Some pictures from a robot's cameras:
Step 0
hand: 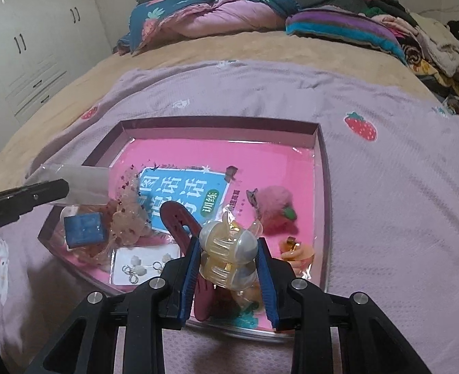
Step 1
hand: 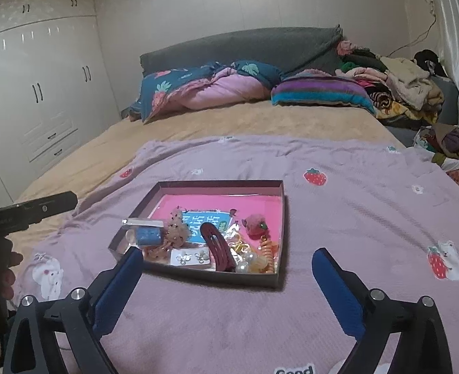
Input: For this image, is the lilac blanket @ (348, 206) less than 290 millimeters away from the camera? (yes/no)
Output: No
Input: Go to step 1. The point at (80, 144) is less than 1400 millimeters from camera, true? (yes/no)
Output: No
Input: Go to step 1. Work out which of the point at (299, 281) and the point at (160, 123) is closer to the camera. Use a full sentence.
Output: Between the point at (299, 281) and the point at (160, 123), the one closer to the camera is the point at (299, 281).
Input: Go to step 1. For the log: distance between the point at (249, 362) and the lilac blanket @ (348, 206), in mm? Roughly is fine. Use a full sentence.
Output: The vector from the point at (249, 362) to the lilac blanket @ (348, 206) has a length of 330 millimeters.
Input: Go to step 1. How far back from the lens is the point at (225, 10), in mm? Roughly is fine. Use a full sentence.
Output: Seen from the camera, the point at (225, 10) lies at a depth of 1611 millimeters.
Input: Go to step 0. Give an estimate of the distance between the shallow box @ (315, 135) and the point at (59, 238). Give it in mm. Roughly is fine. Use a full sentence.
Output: The shallow box @ (315, 135) and the point at (59, 238) sit about 353 millimeters from each other.
